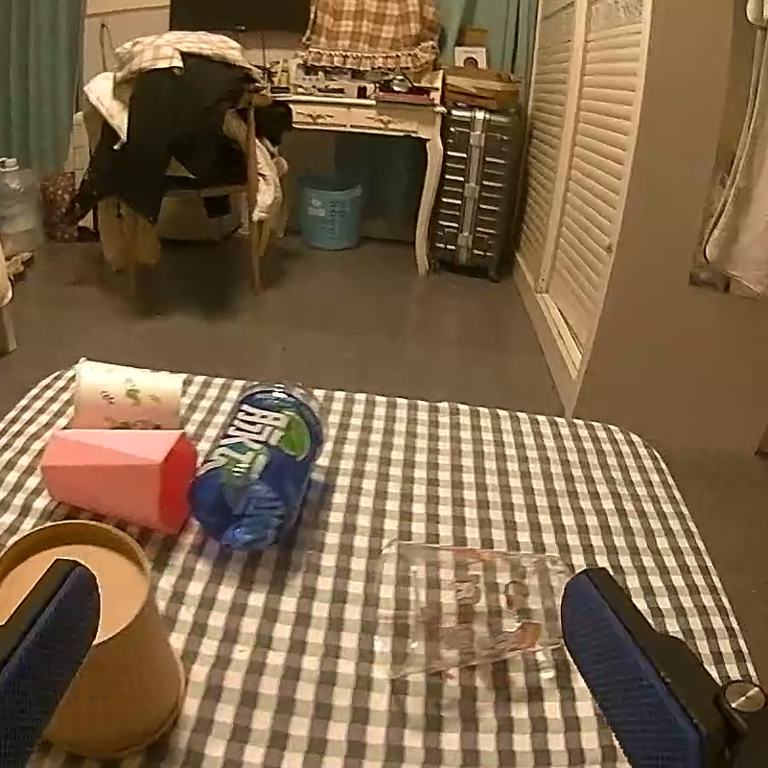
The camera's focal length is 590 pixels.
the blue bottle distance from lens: 33.3 cm
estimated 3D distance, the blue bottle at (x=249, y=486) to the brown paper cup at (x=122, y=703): 14.5 cm
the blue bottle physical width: 6.3 cm
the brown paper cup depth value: 22.3 cm
